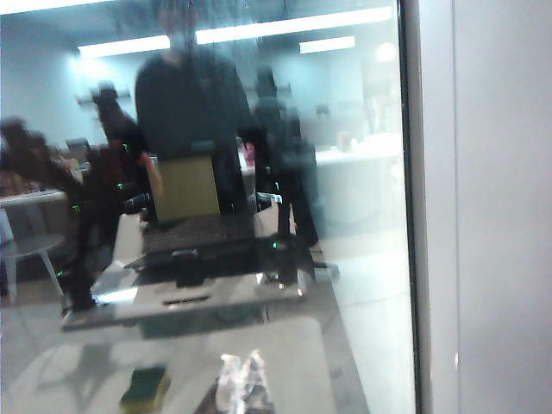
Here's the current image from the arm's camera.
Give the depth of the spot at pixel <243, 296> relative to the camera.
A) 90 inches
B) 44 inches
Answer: B)
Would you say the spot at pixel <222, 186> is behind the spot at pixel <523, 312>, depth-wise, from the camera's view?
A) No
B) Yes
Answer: B)
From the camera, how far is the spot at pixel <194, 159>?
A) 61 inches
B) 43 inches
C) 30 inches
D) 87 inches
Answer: A)
